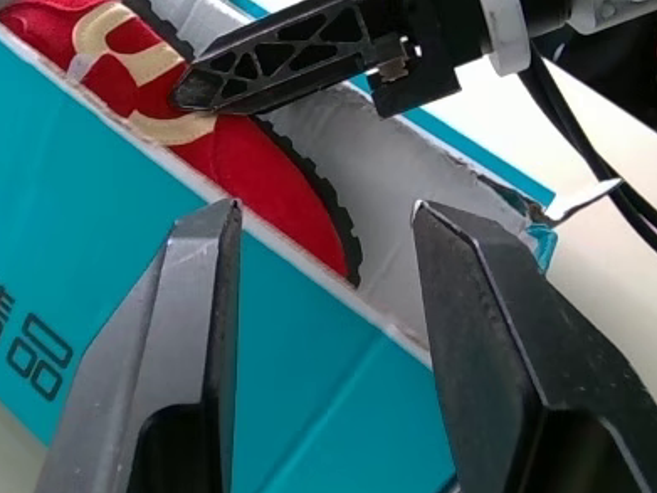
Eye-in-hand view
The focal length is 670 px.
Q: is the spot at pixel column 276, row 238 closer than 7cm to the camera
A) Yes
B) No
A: B
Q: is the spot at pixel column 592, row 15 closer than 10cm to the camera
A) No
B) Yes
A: A
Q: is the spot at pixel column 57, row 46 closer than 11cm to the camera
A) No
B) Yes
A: A
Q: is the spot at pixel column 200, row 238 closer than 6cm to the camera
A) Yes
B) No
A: B
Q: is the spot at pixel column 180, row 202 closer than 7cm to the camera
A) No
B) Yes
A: A
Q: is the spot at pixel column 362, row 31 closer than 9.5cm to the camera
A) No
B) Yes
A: A
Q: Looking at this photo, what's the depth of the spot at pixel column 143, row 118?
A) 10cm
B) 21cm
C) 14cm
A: B
